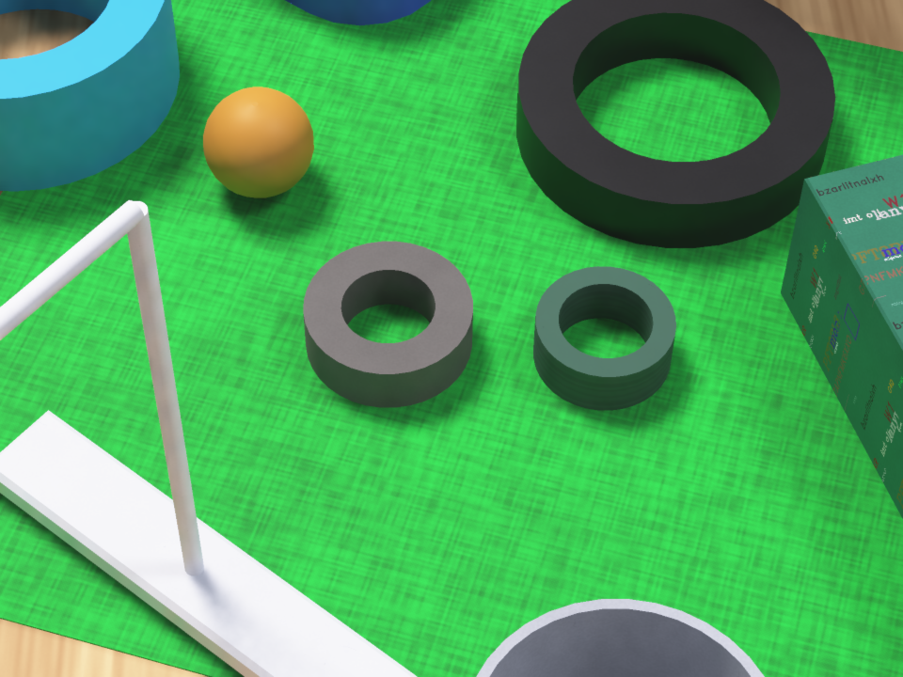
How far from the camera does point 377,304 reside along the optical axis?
0.746m

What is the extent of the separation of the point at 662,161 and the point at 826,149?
0.069 meters

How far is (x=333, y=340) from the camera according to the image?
2.340 feet

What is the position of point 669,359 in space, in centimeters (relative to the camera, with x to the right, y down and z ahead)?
(7.4, 0.7, 72.0)

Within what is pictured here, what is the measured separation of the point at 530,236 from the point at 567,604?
153 millimetres

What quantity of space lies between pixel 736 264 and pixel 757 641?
0.153 meters

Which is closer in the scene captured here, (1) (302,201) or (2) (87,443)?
(2) (87,443)

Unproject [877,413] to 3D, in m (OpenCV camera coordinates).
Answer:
(0.138, 0.024, 0.693)

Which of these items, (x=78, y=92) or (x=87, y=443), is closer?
(x=87, y=443)

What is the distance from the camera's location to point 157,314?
0.562 m

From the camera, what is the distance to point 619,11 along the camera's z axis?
0.804m

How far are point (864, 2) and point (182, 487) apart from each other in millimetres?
371

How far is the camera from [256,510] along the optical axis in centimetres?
69.5

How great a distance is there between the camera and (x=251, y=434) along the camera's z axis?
713 millimetres

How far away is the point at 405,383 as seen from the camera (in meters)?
0.710

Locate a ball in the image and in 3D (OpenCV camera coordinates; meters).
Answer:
[258, 142], at (-0.068, -0.069, 0.747)

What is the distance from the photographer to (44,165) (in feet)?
2.524
